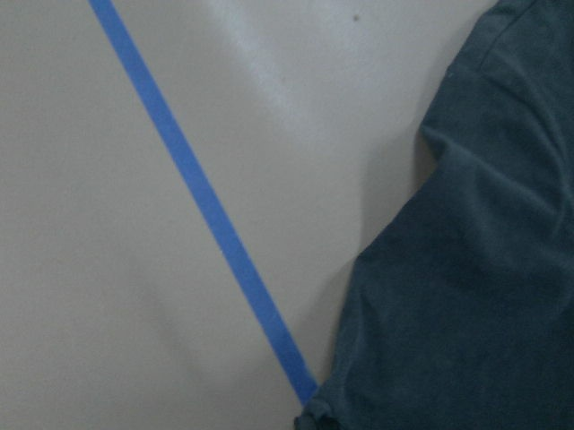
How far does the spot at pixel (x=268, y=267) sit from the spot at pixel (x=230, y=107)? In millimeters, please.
~83 mm
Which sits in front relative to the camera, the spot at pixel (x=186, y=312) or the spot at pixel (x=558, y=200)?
The spot at pixel (x=186, y=312)
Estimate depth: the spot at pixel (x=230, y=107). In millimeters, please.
~210 mm
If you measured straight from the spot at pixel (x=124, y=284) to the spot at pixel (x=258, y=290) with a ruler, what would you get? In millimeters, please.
~59 mm
